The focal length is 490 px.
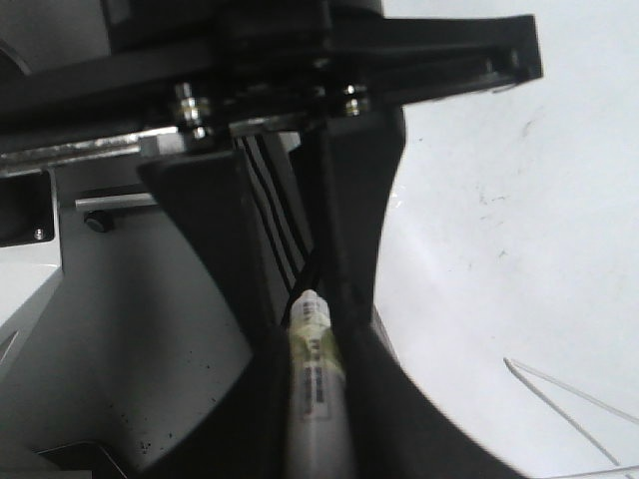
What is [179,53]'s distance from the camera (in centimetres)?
10.0

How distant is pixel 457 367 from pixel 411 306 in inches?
1.89

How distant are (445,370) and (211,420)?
0.253 m

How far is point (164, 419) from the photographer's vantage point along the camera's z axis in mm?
1054

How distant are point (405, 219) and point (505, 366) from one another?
0.385 ft

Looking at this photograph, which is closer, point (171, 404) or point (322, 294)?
point (322, 294)

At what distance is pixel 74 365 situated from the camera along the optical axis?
3.589ft

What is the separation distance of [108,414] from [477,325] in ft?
3.197

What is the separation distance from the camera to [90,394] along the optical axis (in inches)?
41.68

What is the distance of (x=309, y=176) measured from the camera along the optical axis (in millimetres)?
127

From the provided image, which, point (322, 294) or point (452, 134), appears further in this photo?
point (452, 134)

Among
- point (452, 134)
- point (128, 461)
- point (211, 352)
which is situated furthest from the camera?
point (211, 352)

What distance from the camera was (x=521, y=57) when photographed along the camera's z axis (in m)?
0.136

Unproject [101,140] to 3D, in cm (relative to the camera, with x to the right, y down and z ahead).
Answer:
(-5.2, -2.1, 11.5)

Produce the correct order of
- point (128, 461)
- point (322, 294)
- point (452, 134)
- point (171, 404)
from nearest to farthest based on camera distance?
1. point (322, 294)
2. point (452, 134)
3. point (128, 461)
4. point (171, 404)

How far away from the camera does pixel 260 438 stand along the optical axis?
0.231ft

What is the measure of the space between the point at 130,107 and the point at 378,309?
0.256 m

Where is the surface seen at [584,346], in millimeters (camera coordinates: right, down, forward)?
(144, 65, 271)

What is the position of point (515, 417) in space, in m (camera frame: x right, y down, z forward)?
(0.108, 0.106, 0.277)

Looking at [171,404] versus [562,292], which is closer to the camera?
[562,292]

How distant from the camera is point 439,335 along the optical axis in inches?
12.26

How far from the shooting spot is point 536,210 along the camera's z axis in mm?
306

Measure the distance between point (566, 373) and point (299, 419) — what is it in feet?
0.782
